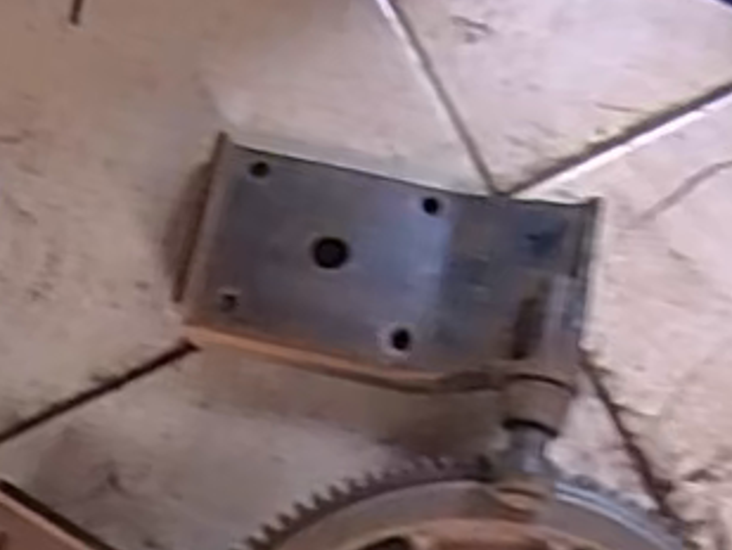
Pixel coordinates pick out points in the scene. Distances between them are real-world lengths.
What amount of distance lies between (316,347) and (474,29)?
200 millimetres

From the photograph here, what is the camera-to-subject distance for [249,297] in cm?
70.1

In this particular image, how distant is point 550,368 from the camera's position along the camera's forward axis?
2.176ft

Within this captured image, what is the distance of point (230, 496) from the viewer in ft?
2.298

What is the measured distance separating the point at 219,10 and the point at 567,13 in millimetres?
190

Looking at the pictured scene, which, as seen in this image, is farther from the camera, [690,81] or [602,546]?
[690,81]

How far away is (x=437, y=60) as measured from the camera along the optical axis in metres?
0.758

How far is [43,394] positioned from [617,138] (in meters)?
0.332

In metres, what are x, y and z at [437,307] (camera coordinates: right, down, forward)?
(0.035, 0.016, 0.699)

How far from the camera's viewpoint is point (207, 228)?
70.3cm

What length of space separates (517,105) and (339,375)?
175 millimetres

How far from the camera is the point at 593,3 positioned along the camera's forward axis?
0.766 metres

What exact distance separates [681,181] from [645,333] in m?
0.084

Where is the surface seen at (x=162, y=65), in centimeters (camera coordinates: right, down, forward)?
(-11.0, -11.3, 74.7)

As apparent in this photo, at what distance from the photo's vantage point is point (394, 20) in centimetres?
76.0

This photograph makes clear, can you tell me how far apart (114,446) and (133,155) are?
0.506ft

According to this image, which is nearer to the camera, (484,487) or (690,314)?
(484,487)

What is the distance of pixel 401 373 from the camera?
69.5 centimetres

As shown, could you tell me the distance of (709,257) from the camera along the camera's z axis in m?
0.744

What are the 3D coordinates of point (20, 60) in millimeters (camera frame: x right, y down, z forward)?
(-188, -116, 744)

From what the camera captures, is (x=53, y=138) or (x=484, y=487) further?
(x=53, y=138)
